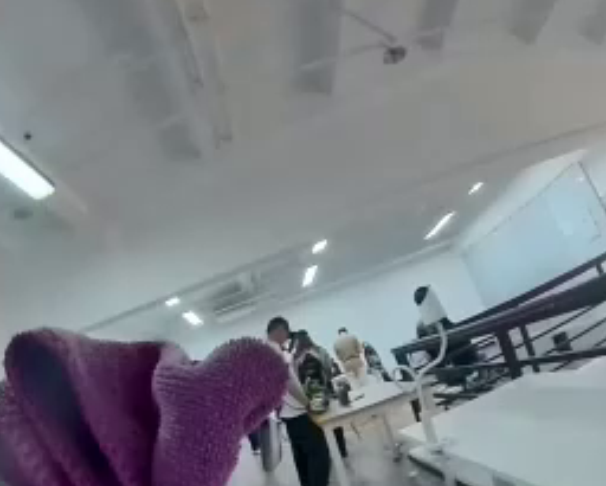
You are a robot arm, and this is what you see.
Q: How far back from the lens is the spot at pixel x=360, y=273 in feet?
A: 25.4 feet.
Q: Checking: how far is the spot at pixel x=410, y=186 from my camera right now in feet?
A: 12.8 feet.
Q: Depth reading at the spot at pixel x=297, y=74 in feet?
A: 12.0 feet.
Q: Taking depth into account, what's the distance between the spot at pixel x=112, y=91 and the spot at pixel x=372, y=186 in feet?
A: 8.5 feet.
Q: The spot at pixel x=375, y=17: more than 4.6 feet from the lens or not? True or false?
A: True.
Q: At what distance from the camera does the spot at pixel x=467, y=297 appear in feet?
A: 26.1 feet.
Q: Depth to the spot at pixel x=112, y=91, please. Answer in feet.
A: 8.4 feet.
